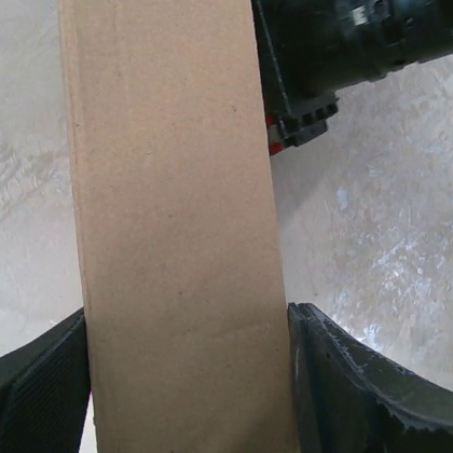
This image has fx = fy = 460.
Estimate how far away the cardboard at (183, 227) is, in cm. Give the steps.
Physical size ≈ 5.6 cm
Edges: (78, 238), (275, 219)
Size in the image = √((275 - 78)² + (238 - 219)²) = 198 px
Depth = focal length × physical size / size in the image = 460 × 5.6 / 198 = 13.0 cm
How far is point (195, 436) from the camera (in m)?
0.127
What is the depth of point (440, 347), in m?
0.333
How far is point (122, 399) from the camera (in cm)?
12.3
